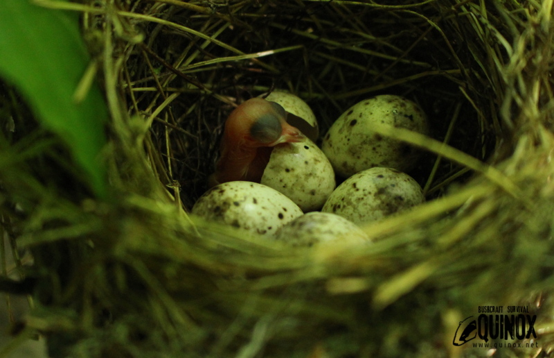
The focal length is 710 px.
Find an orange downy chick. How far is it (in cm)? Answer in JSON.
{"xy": [251, 140], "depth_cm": 14.0}
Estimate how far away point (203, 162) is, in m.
0.152
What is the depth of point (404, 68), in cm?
15.4
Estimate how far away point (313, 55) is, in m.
0.159
